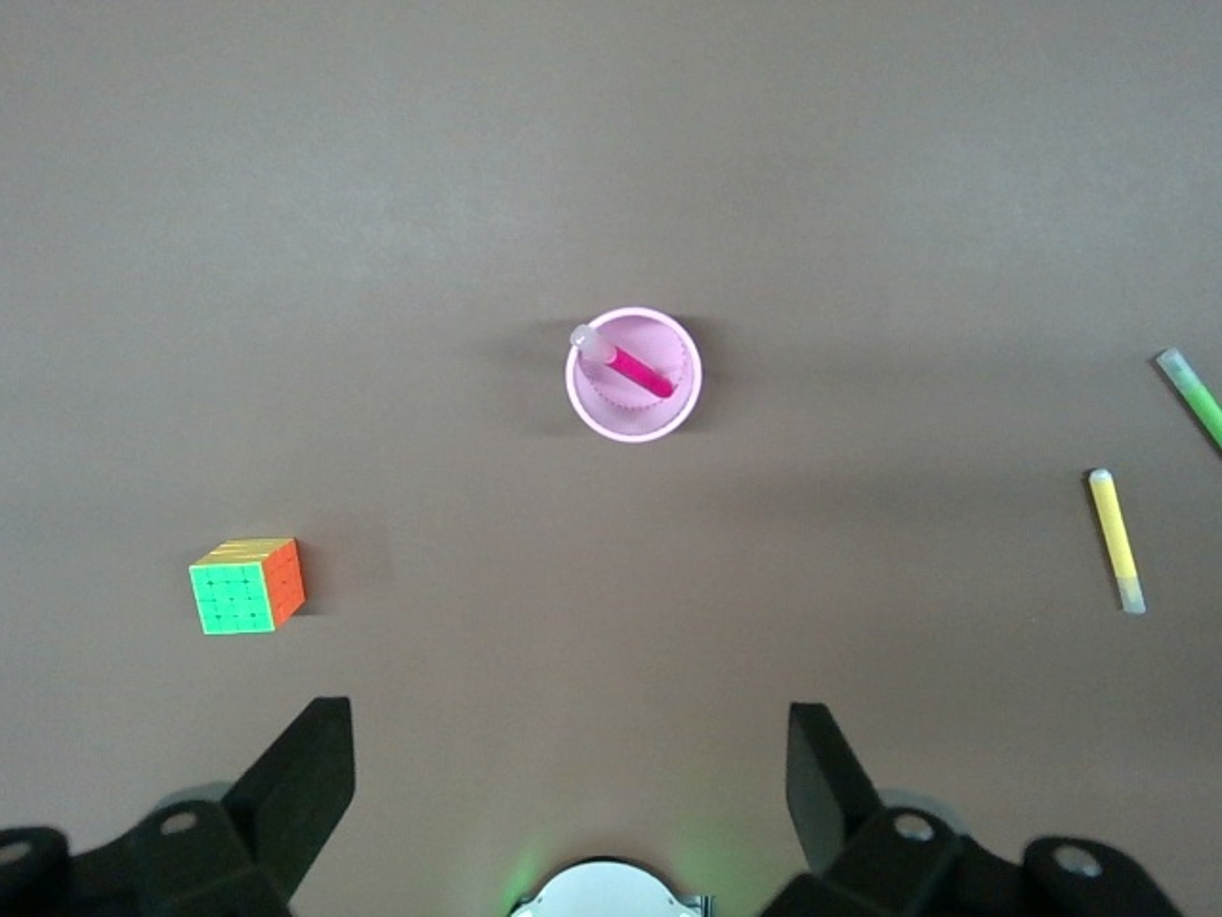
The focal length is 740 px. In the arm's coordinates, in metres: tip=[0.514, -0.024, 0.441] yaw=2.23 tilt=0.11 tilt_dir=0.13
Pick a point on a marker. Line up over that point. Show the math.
Marker: at (638, 371)
Going straight down, the gripper lands at: (633, 444)
Gap right in the image: about 0.006 m
Gap up in the image: about 0.062 m
Image right, in the arm's axes = (cos(yaw), sin(yaw)) = (cos(2.23), sin(2.23)) = (-0.612, 0.790)
Image up, in the arm's axes = (-sin(yaw), cos(yaw)) = (-0.790, -0.612)
Move = gap right * image right + gap up * image up = 0.006 * (-0.612, 0.790) + 0.062 * (-0.790, -0.612) = (-0.053, -0.033) m
Goal = tip + move = (0.514, -0.024) + (-0.053, -0.033) = (0.461, -0.057) m
Length of the move = sqrt((-0.053)^2 + (-0.033)^2) = 0.062 m
Lined up already (within 0.02 m)? 0.062 >= 0.02, so no
